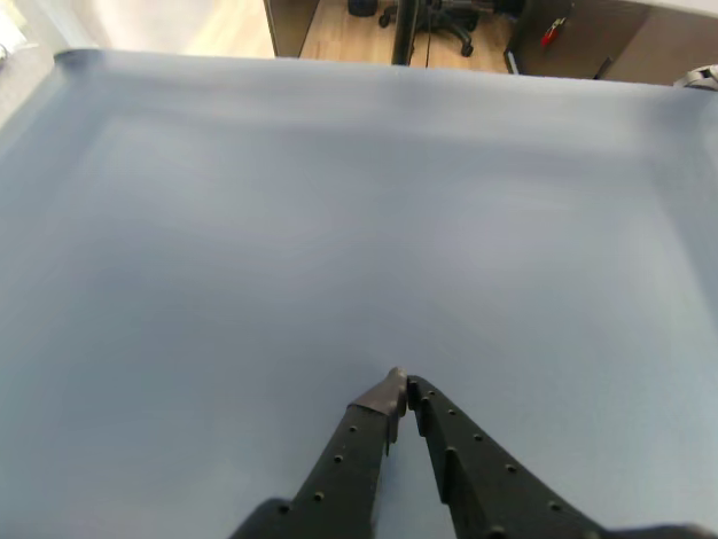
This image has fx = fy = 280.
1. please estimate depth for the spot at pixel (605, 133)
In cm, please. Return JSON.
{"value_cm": 26.7}
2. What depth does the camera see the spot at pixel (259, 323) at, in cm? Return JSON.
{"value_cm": 18.0}
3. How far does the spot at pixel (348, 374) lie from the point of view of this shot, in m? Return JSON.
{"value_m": 0.169}
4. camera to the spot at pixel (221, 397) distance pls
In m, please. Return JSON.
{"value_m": 0.161}
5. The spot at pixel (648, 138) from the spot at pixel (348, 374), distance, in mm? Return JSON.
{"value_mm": 348}
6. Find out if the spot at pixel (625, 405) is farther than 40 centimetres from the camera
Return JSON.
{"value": false}
